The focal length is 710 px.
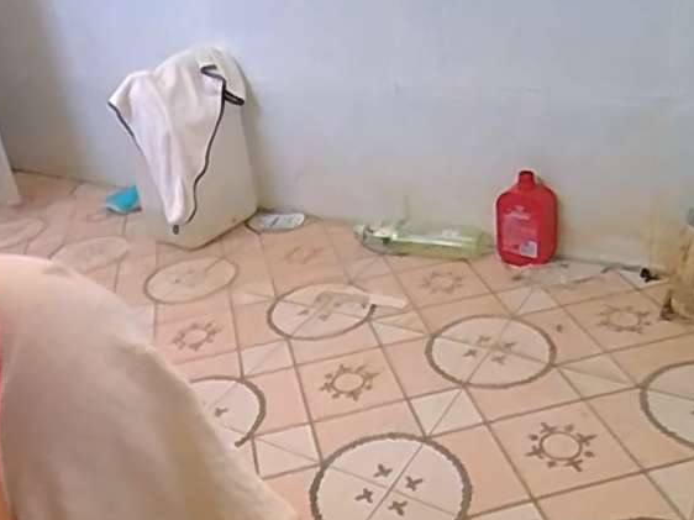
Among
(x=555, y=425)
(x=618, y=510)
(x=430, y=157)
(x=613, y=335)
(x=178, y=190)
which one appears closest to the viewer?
(x=618, y=510)

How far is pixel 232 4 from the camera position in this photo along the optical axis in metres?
1.393

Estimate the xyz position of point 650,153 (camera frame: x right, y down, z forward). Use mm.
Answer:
(498, -174, 1173)

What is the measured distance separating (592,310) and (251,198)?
68.7cm

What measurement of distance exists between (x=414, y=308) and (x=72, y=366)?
2.785 ft

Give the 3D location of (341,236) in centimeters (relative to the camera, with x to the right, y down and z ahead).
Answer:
(-1.1, -4.4, 135.0)

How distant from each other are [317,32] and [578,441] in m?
0.914

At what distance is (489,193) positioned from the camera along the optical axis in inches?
48.30

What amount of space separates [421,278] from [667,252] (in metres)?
0.380

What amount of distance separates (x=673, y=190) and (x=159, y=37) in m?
1.039

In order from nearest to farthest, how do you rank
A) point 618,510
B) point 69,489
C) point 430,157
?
1. point 69,489
2. point 618,510
3. point 430,157

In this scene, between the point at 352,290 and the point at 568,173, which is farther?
the point at 568,173

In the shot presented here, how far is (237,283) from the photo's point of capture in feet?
4.212

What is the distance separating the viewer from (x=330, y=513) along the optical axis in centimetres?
79.1

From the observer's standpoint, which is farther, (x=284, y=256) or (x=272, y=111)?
(x=272, y=111)

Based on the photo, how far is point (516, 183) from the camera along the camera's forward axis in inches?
46.08

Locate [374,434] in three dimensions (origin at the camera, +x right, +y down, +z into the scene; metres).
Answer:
(0.034, 0.216, 0.892)

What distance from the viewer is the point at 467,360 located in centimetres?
99.4

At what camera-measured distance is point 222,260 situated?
133.0cm

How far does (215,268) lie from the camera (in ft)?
4.290

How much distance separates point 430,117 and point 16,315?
125.0cm

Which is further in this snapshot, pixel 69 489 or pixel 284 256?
pixel 284 256

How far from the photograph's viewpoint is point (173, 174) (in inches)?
51.06
